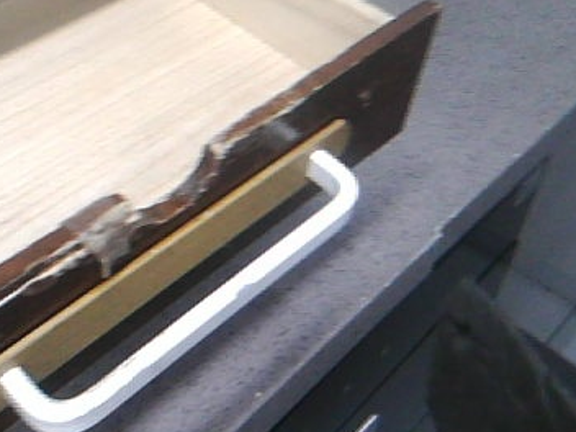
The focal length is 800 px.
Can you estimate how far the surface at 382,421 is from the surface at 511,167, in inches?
The distance is about 10.8 in.
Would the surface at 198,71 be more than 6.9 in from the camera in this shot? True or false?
True
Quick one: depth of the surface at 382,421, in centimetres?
72.4 cm from the camera.
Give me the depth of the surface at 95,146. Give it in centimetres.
Maybe 38.6 cm.
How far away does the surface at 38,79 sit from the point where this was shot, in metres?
0.415 m from the camera.
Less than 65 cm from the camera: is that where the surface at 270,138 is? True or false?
True
